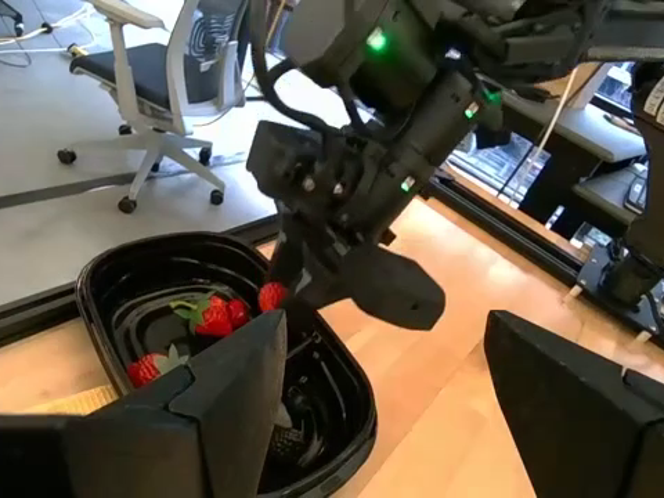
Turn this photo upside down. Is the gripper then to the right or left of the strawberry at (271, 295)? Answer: Left
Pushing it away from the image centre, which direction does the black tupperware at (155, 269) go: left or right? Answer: Left
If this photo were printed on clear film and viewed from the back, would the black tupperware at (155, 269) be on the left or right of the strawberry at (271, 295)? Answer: Right
